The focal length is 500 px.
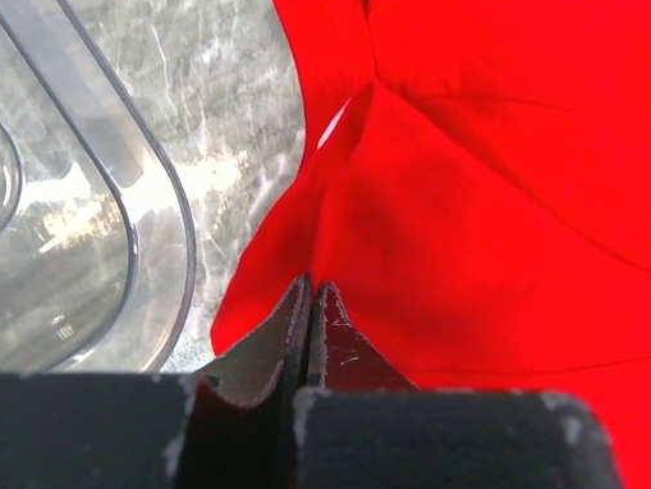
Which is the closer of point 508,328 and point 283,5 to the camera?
point 283,5

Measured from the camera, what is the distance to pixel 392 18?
181 millimetres

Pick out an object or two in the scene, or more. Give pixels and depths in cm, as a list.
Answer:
- cloth (505, 178): 19.2 cm

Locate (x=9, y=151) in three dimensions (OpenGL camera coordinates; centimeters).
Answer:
(-11.5, 3.4, -18.2)

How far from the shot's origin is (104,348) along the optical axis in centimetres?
19.7

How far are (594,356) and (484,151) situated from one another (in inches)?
3.81

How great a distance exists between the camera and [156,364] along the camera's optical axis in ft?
0.655

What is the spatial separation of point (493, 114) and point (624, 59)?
5.6 cm

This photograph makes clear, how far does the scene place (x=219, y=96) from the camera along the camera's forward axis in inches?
7.29

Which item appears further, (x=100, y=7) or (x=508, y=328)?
(x=508, y=328)

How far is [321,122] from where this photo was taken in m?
0.186

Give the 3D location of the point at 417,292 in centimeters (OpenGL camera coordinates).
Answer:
(3.5, -1.8, -18.8)

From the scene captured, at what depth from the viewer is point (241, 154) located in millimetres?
189

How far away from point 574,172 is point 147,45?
16.9 centimetres

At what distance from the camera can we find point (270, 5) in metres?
0.181

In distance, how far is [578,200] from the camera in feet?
0.640

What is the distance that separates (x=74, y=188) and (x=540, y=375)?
196 mm
